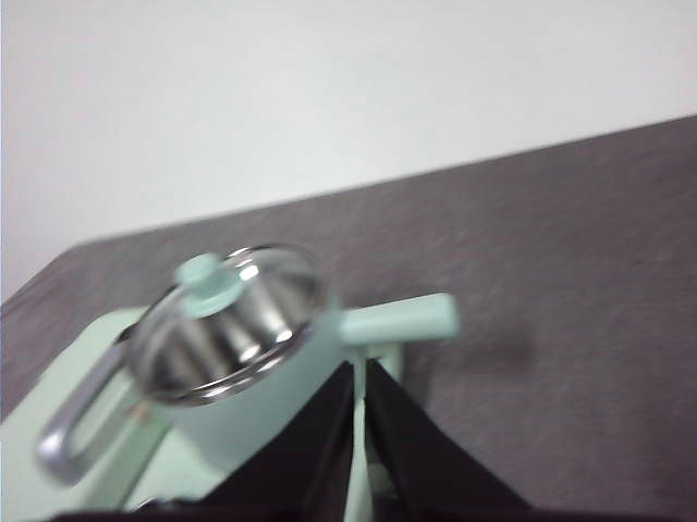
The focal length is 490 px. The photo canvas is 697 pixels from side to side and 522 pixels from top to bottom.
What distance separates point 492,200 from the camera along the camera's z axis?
0.642m

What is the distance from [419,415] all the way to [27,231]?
1241 millimetres

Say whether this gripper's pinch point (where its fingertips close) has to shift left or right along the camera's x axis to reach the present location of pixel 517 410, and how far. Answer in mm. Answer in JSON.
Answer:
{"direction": "right", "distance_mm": 124}

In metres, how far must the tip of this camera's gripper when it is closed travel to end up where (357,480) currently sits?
0.227

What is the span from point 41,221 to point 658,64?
45.53 inches

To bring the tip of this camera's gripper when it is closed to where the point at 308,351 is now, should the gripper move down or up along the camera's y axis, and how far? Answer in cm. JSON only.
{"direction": "down", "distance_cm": 3.1}

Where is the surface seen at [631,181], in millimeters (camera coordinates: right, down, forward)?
(319, -92, 575)

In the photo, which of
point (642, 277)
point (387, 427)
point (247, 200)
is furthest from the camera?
point (247, 200)

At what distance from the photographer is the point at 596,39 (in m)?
0.626

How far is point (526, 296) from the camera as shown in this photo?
0.479m

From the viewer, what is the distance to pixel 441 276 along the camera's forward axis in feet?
1.802

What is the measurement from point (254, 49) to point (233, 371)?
580mm

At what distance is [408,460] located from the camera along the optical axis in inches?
3.03

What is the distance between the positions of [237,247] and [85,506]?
48.1cm

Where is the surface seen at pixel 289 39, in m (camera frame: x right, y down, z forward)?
(-0.099, -0.322, 0.721)

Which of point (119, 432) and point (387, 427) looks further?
point (119, 432)

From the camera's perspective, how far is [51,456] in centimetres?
34.1

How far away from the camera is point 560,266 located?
49.8 centimetres

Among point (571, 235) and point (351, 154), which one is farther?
point (351, 154)

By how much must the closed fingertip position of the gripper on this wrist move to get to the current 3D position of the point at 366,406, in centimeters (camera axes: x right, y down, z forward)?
(0.1, 0.2, -1.8)

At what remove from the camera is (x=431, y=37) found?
0.672 m

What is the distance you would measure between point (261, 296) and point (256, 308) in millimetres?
14

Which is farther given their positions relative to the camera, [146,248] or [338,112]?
[146,248]

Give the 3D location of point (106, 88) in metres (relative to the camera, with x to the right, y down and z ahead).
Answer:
(-0.426, -0.291, 0.839)

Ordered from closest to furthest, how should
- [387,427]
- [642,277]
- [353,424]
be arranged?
1. [387,427]
2. [353,424]
3. [642,277]

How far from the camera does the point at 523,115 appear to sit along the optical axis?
70.2cm

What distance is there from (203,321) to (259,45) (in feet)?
1.751
